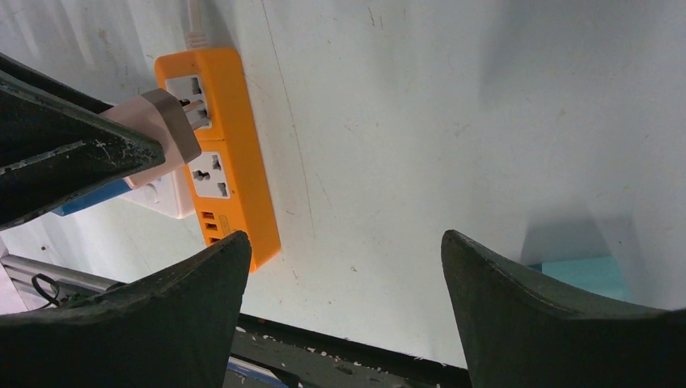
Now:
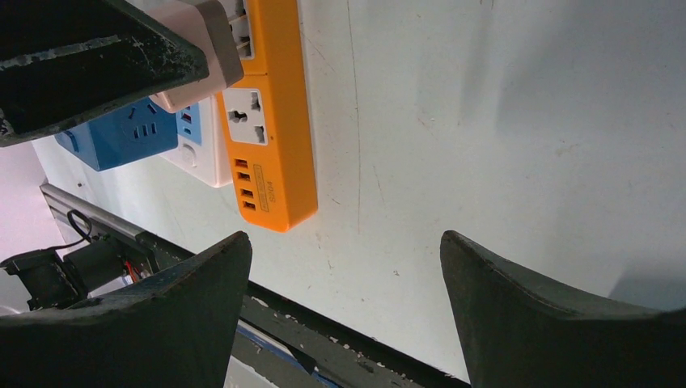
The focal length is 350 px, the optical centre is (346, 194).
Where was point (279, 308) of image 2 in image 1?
[256, 330]
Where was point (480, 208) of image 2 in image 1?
[409, 193]
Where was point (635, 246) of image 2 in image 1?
[530, 200]
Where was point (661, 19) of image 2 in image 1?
[497, 22]
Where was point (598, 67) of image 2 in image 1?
[467, 62]
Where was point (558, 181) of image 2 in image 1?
[462, 158]
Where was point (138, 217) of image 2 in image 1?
[108, 268]
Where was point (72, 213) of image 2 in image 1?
[37, 278]
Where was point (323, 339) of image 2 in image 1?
[301, 352]
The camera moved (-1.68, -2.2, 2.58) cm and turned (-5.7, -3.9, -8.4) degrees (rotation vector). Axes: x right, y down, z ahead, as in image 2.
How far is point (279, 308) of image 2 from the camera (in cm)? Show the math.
In image 1: (256, 330)
Lens distortion: small
Without the rotation = (256, 330) rotated by (5.7, 3.9, 8.4) degrees = (268, 278)
Parallax in y = 278 - 308 = -30 px
Pixels from centre = 278 - 194 = 84 px
Depth = (focal length * move down - pixels from centre * move ahead) / parallax = (350 * (-2.2) - 84 * 2.58) / (-30) = (-770 - 216.72) / (-30) = -986.72 / (-30) = 32.9 cm
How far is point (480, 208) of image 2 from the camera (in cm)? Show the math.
In image 1: (409, 193)
Lens distortion: small
Without the rotation = (409, 193) rotated by (5.7, 3.9, 8.4) degrees = (436, 169)
Parallax in x = 436 - 480 = -44 px
Pixels from centre = 436 - 346 = 90 px
Depth = (focal length * move right - pixels from centre * move ahead) / parallax = (350 * (-1.68) - 90 * 2.58) / (-44) = (-588 - 232.2) / (-44) = -820.2 / (-44) = 18.6 cm
